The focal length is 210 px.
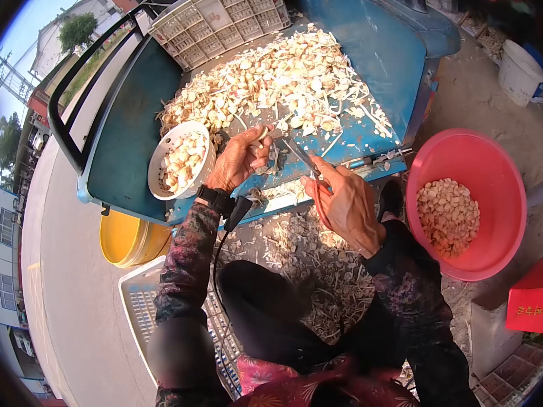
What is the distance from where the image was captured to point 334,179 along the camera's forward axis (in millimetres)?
277

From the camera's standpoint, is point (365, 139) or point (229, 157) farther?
point (365, 139)

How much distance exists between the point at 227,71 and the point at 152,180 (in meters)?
0.369

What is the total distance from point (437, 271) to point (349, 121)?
14.10 inches

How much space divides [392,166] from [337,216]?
0.209 m

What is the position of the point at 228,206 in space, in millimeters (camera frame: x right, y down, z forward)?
(-77, 5, 365)

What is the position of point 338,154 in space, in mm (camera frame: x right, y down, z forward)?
(135, -99, 401)

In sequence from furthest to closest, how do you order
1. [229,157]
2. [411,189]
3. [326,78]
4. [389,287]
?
[326,78]
[411,189]
[229,157]
[389,287]

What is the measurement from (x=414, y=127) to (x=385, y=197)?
0.413 meters

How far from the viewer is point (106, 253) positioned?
1.983 feet

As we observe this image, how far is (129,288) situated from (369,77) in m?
1.043

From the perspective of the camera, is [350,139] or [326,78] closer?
[350,139]

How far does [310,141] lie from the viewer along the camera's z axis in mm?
438

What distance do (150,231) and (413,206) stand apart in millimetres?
738

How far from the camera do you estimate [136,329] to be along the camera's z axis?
541 mm

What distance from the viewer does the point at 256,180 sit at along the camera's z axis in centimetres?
45.0

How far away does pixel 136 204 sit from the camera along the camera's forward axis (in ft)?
1.406

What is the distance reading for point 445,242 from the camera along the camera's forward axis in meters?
0.485

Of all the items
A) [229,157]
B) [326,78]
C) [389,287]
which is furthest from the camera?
[326,78]

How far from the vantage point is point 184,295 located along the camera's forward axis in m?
0.271

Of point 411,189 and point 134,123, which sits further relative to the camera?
point 134,123

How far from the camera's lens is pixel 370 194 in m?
0.272

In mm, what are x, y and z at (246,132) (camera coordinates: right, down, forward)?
(-44, -124, 354)
